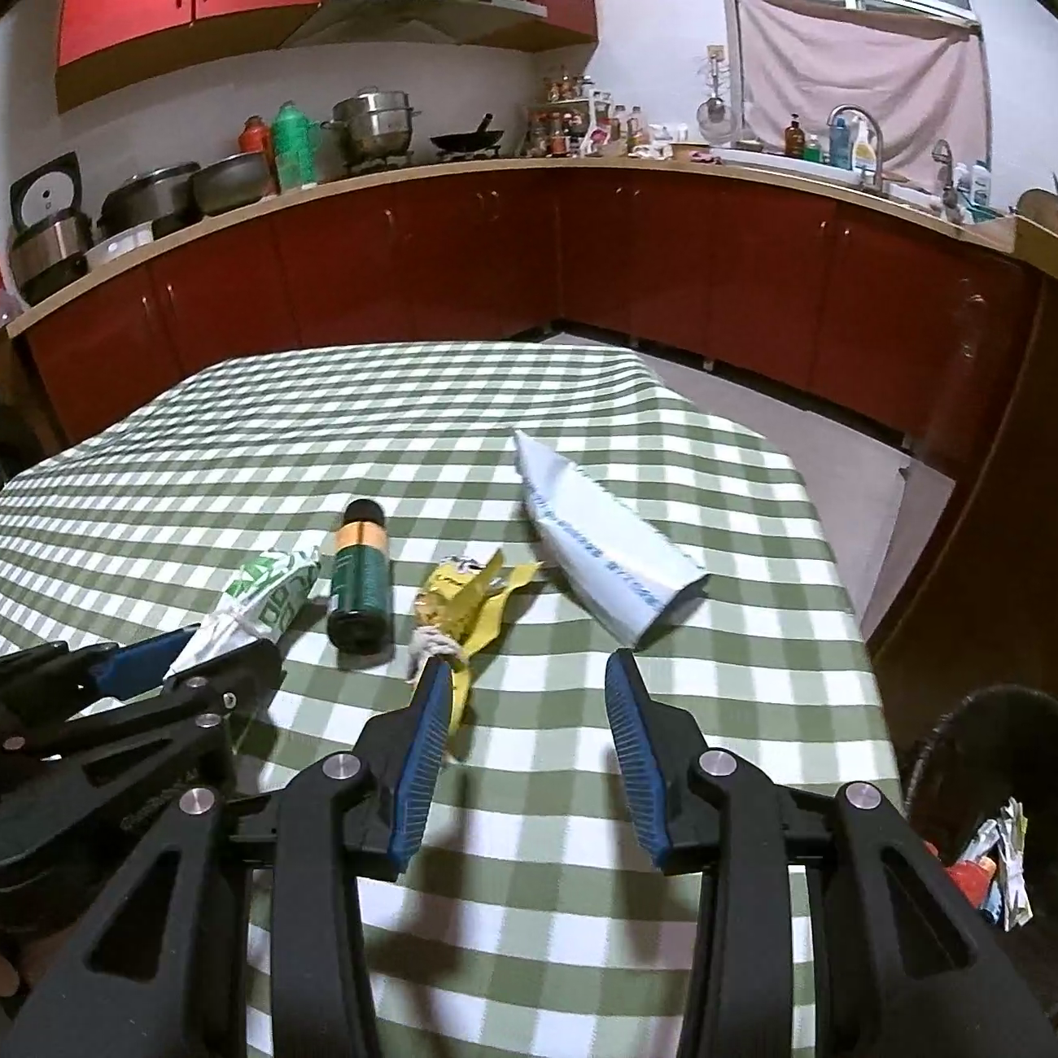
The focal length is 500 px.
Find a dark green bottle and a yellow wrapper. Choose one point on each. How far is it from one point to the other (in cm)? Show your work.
Dark green bottle: pixel (359, 622), depth ≈ 16.3 cm
Yellow wrapper: pixel (463, 596), depth ≈ 16.7 cm
Gap in the image plane ≈ 3.7 cm
Depth gap = 16.7 − 16.3 = 0.4 cm
Distance = √(gap in the image plane² + depth gap²) = √(3.7² + 0.4²) = 3.7 cm
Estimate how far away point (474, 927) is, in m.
0.104
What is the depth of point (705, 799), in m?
0.071
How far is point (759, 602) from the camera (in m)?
0.174
